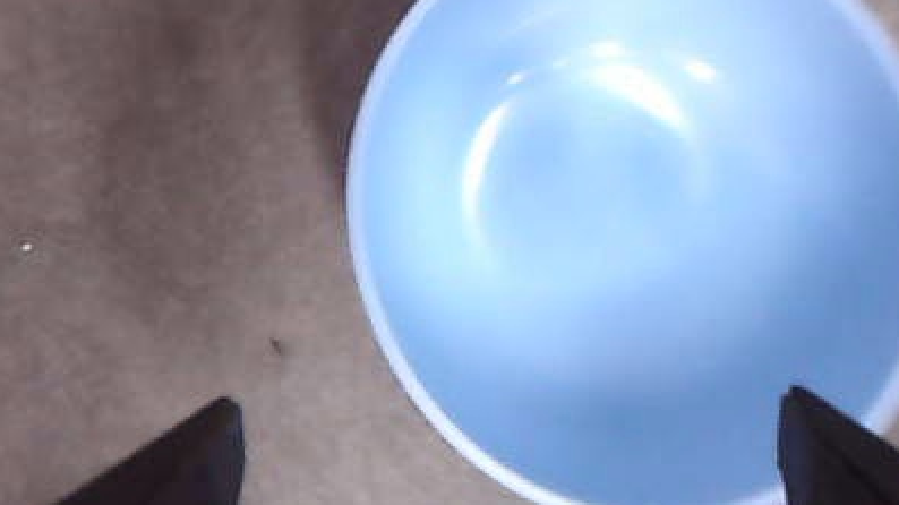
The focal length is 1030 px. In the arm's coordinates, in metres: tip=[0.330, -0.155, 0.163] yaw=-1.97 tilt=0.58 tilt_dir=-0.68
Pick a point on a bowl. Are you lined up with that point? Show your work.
Bowl: at (651, 209)
Spot straight below the gripper: (442, 404)
Offset right in the picture ≈ 0.060 m
Offset up in the picture ≈ 0.049 m
Picture right, in the arm's axes = (cos(yaw), sin(yaw)) = (cos(-1.97), sin(-1.97)) = (-0.389, -0.921)
Picture up, in the arm's axes = (-sin(yaw), cos(yaw)) = (0.921, -0.389)
Move = offset right × picture right + offset up × picture up = 0.060 × (-0.389, -0.921) + 0.049 × (0.921, -0.389) = (0.022, -0.074) m
Target = tip + move = (0.330, -0.155) + (0.022, -0.074) = (0.352, -0.229) m
Distance to move = √(0.022² + (-0.074)²) = 0.077 m
Lined up (within 0.02 m)? 0.077 ≥ 0.02, so no
